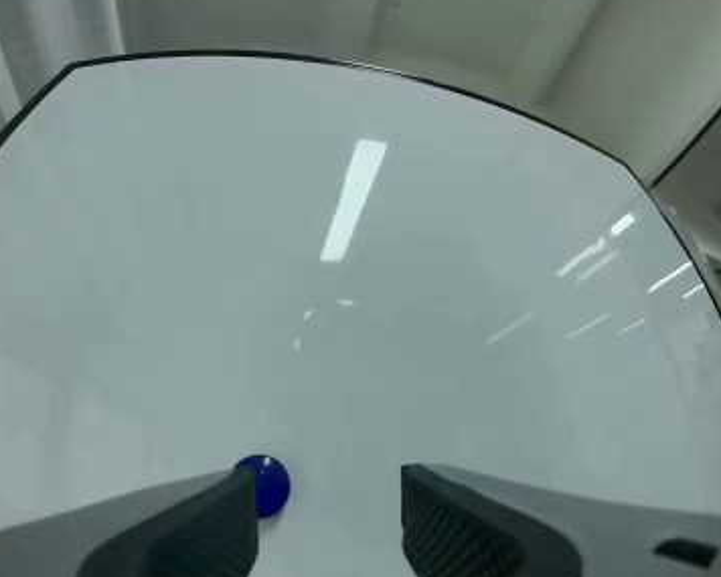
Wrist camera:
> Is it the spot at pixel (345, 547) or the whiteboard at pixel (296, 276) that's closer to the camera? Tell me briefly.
Going with the spot at pixel (345, 547).
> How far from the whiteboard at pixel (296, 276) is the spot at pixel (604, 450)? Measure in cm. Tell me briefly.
Roughly 26.9 cm.
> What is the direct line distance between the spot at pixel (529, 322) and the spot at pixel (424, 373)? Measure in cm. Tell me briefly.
Best guess: 11.2 cm.
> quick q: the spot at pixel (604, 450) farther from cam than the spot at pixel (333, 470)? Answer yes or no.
Yes
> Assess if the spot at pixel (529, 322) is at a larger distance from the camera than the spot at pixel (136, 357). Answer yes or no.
Yes
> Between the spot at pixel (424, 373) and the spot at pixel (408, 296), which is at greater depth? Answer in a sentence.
The more distant is the spot at pixel (408, 296).
